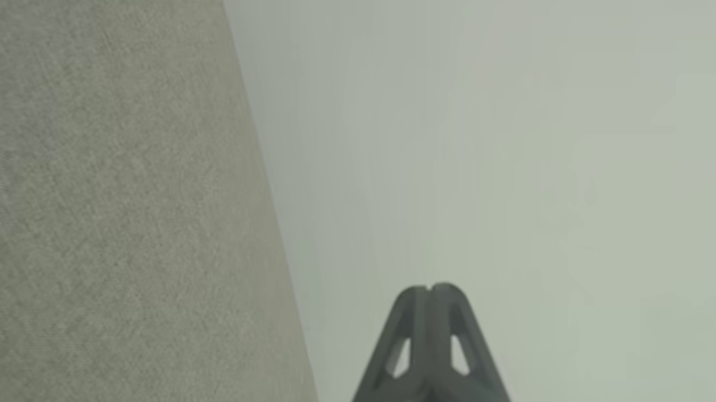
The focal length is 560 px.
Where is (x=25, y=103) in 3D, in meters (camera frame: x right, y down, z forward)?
(-0.104, -0.030, 0.196)

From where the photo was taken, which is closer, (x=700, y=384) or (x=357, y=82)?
(x=357, y=82)

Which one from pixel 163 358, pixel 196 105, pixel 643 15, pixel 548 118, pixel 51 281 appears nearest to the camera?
pixel 51 281

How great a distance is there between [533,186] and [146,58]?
47.9 centimetres

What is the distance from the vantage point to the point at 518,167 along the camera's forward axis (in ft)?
2.072

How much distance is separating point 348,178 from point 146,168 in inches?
16.54

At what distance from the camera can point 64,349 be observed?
202 mm

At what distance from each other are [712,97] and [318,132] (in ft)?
1.420

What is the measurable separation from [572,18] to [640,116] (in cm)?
13.4

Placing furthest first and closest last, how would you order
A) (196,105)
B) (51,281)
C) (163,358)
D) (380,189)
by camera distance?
(380,189) > (196,105) > (163,358) > (51,281)

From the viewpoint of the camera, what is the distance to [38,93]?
0.662 ft

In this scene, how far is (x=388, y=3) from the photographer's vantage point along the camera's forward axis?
571mm

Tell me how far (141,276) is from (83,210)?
1.70 inches

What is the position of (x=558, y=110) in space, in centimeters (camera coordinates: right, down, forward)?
(21.7, -10.0, 59.3)

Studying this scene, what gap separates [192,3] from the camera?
0.318 metres

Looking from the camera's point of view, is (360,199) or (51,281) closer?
(51,281)

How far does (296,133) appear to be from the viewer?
0.654 meters

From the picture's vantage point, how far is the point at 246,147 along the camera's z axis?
1.249 ft

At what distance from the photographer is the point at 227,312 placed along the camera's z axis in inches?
12.99

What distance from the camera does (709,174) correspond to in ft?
1.964

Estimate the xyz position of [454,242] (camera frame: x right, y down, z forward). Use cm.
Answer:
(12.0, 5.1, 69.5)

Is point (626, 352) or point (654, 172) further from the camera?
point (626, 352)

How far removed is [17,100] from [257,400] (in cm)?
23.4
